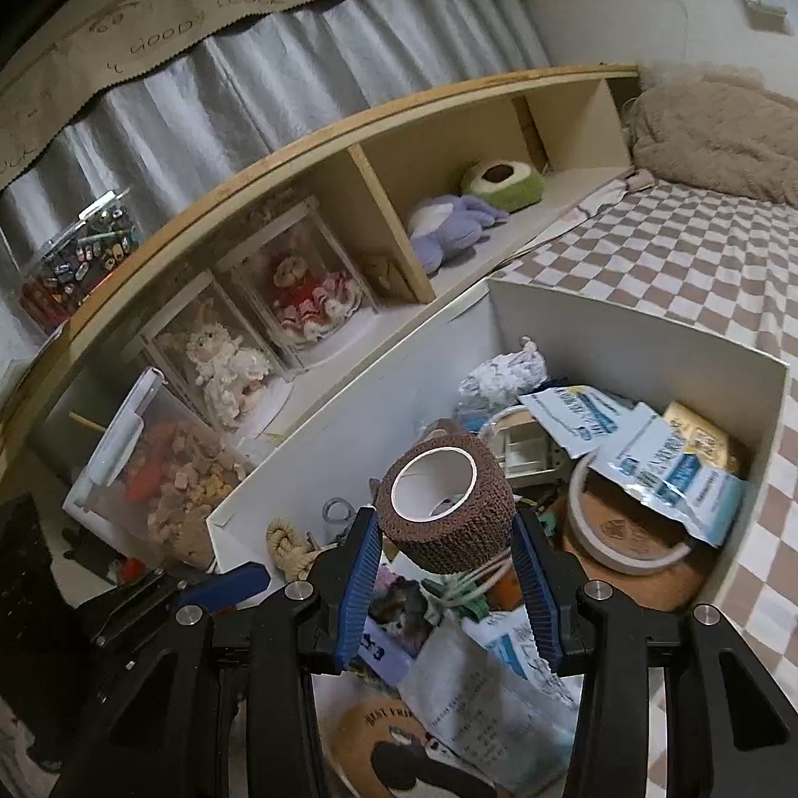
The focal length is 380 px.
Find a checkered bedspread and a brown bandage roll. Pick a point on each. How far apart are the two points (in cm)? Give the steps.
Checkered bedspread: at (759, 292), depth: about 34.8 cm
Brown bandage roll: at (421, 497), depth: about 12.3 cm
Gap across the image: about 45.9 cm
Depth gap = 34.8 - 12.3 = 22.5 cm
Total distance = sqrt(gap across the image^2 + depth gap^2) = sqrt(45.9^2 + 22.5^2) = 51.1 cm
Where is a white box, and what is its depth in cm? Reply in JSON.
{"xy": [629, 353], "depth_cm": 26.0}
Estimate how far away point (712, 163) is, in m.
0.515
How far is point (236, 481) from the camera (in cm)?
30.3
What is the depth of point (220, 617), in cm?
6.8
